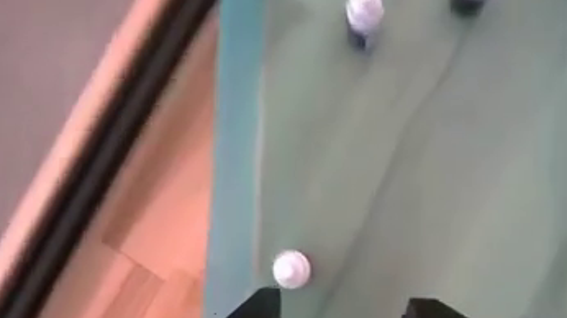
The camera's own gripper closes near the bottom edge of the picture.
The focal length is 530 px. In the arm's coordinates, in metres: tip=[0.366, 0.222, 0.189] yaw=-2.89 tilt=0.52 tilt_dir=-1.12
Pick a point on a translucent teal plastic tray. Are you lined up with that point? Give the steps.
Translucent teal plastic tray: at (443, 159)
Going straight down, the gripper lands at: (358, 309)
Error right in the image: about 0.047 m
Error up in the image: about 0.079 m
Image right, in the arm's axes = (cos(yaw), sin(yaw)) = (cos(-2.89), sin(-2.89)) = (-0.969, -0.249)
Image up, in the arm's axes = (-sin(yaw), cos(yaw)) = (0.249, -0.969)
Move = error right * image right + error up * image up = 0.047 * (-0.969, -0.249) + 0.079 * (0.249, -0.969) = (-0.026, -0.088) m
Target = tip + move = (0.366, 0.222) + (-0.026, -0.088) = (0.340, 0.134) m
Length of the move = sqrt((-0.026)^2 + (-0.088)^2) = 0.092 m
Lined up (within 0.02 m)? 0.092 >= 0.02, so no
